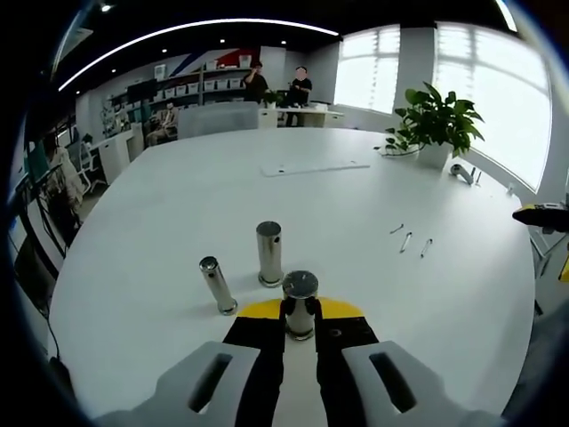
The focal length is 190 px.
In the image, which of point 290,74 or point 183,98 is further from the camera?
point 290,74

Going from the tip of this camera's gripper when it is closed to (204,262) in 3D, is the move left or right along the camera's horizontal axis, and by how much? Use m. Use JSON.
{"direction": "left", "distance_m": 0.064}

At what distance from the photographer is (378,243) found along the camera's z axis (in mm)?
232

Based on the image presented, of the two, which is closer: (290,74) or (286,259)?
(286,259)

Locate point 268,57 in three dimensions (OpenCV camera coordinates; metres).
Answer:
(-0.775, -4.416, 3.762)

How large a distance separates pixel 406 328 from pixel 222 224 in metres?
0.251

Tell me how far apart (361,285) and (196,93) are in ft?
17.078

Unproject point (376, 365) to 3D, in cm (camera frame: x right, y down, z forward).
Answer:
(3.0, 5.5, 4.9)

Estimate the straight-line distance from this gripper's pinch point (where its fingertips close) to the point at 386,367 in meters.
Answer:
0.076

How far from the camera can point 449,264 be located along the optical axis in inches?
7.82

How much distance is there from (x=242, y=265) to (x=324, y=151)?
47.3 centimetres

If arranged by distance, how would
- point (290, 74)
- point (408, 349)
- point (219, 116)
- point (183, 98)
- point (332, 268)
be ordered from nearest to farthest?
point (408, 349) → point (332, 268) → point (219, 116) → point (183, 98) → point (290, 74)

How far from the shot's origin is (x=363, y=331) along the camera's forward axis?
0.228ft

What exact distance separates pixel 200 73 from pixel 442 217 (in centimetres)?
525.7

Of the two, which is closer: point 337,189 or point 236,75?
point 337,189

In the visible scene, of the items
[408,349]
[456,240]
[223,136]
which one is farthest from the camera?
[223,136]

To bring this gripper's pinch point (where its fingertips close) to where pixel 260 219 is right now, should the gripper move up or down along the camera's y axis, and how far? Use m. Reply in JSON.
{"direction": "up", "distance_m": 0.056}

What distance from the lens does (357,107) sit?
300.8 cm

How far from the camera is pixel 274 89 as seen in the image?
4333 mm

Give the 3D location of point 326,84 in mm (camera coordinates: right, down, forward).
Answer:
(710, -3173, 3633)

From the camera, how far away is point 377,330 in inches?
5.33

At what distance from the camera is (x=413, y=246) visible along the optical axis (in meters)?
0.228

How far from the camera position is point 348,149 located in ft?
2.038

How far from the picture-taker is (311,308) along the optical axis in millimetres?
101

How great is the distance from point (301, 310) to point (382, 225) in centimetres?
21.2

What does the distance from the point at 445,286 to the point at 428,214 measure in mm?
176

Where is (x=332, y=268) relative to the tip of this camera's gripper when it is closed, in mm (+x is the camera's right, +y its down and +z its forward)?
(34, -4, 80)
